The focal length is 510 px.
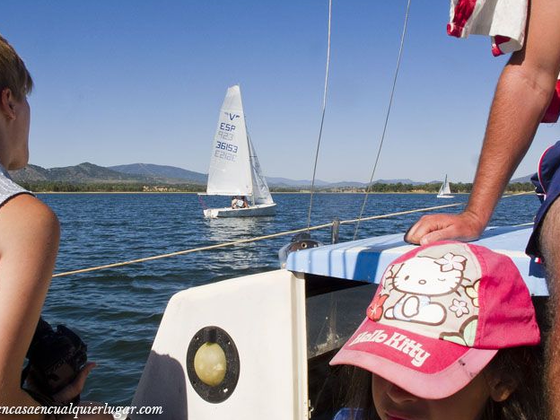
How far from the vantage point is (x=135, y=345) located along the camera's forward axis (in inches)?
233

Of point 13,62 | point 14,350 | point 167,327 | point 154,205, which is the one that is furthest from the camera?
point 154,205

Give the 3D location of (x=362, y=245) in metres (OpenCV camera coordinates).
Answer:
(0.25, 0.11, 1.58)

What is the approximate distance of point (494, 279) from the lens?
93 cm

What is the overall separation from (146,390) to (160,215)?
38.6m

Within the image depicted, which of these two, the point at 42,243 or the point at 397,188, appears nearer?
the point at 42,243

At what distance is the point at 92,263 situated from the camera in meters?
13.3

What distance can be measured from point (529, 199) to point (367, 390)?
1775 inches

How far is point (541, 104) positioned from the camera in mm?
1371

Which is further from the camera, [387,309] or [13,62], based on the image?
[13,62]

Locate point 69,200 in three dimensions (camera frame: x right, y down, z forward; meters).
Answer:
(-31.64, -1.40, 75.63)

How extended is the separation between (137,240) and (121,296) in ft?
36.0

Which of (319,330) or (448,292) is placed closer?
(448,292)

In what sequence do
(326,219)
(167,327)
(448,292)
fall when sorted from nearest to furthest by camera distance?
(448,292), (167,327), (326,219)

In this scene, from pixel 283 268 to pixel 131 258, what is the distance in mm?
12526

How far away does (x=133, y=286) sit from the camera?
9.57m

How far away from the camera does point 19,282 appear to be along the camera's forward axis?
107 cm

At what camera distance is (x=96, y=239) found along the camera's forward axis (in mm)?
20232

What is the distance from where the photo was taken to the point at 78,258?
558 inches

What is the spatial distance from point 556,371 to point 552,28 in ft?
3.14

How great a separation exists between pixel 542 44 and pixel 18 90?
1.38 metres

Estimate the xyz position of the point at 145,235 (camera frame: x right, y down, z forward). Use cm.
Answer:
(-583, 112, 2191)

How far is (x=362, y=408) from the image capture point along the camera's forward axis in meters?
1.16
